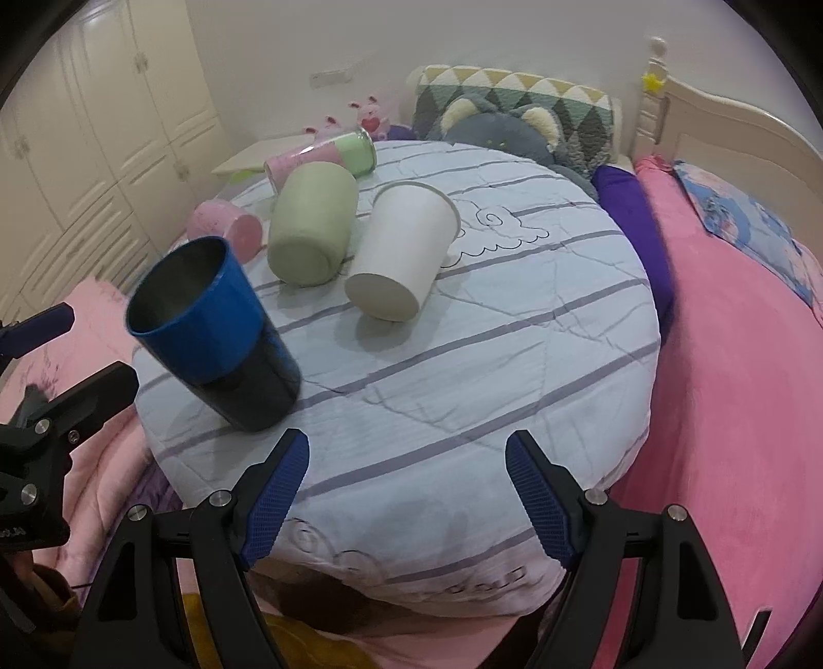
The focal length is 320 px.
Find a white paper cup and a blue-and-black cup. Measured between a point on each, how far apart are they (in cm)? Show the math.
White paper cup: at (410, 233), depth ≈ 19.8 cm
Blue-and-black cup: at (195, 310), depth ≈ 10.5 cm
Offset across the image ≈ 10.5 cm
Depth offset = 19.8 - 10.5 = 9.3 cm
Distance = √(offset across the image² + depth offset²) = √(10.5² + 9.3²) = 14.0 cm
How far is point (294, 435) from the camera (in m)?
0.107
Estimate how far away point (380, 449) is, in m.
0.174
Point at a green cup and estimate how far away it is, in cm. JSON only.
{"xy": [315, 207], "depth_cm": 22.7}
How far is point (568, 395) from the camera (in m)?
0.177
